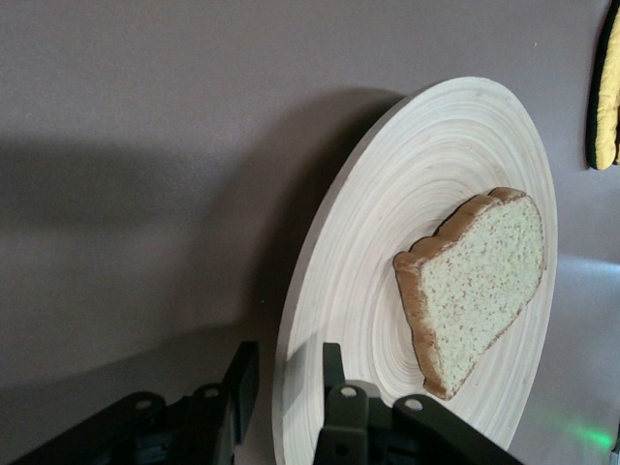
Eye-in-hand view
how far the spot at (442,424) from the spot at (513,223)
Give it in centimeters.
Approximately 21.9 cm.

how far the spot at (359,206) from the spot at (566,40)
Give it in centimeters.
Approximately 42.0 cm.

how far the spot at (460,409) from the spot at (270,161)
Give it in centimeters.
Approximately 25.1 cm.

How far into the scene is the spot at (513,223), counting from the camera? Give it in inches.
It's about 10.9 in away.

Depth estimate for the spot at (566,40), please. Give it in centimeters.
It's 42.5 cm away.

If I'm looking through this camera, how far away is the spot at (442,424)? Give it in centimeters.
10.1 cm or so.

